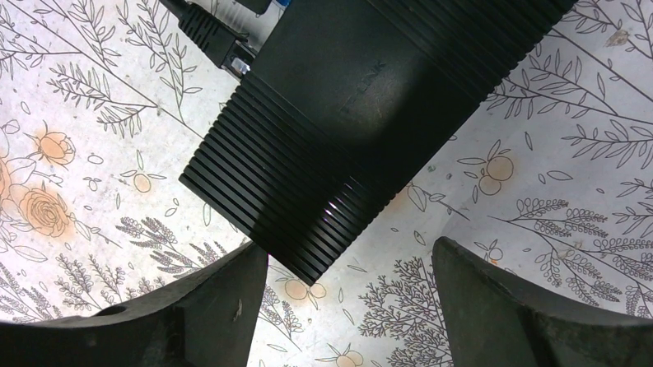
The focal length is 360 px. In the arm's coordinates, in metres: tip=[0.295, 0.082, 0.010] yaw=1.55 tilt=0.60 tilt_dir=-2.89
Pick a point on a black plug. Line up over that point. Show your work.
Black plug: at (221, 43)
Spot straight below the gripper: (349, 245)
Offset right in the picture ≈ -0.046 m
Offset up in the picture ≈ 0.079 m
Picture right, in the arm's axes = (cos(yaw), sin(yaw)) = (cos(1.55), sin(1.55)) = (0.021, 1.000)
Picture up, in the arm's axes = (-sin(yaw), cos(yaw)) = (-1.000, 0.021)
Move = offset right * picture right + offset up * picture up = -0.046 * (0.021, 1.000) + 0.079 * (-1.000, 0.021) = (-0.080, -0.044) m
Target = tip + move = (0.295, 0.082) + (-0.080, -0.044) = (0.215, 0.038) m
Length of the move = sqrt((-0.080)^2 + (-0.044)^2) = 0.091 m
Already lined up (within 0.02 m)? 0.091 >= 0.02, so no
